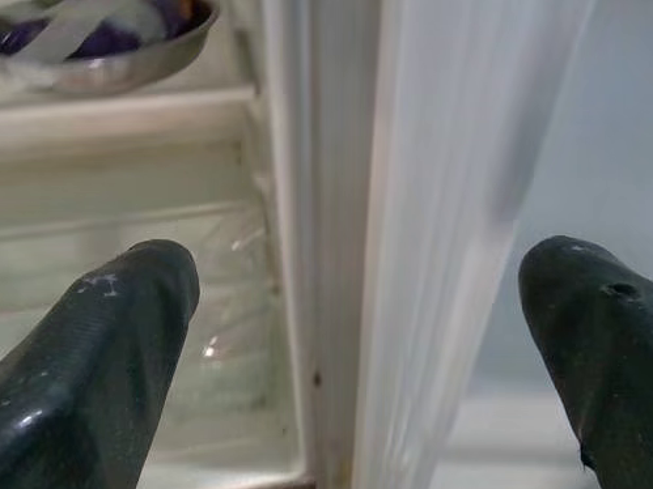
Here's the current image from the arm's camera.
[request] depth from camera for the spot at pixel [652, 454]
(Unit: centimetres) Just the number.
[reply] 6.7
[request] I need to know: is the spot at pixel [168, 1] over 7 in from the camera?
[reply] Yes.
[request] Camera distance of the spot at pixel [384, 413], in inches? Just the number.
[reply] 11.2
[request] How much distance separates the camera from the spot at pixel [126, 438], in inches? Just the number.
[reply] 2.8
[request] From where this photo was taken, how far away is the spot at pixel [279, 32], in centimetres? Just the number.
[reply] 20.0
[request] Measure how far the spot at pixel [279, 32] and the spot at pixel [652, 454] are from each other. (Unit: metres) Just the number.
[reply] 0.180
